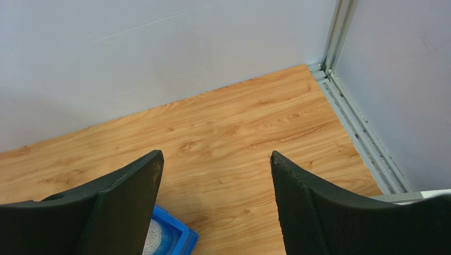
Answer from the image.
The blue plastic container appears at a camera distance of 16.0 inches.
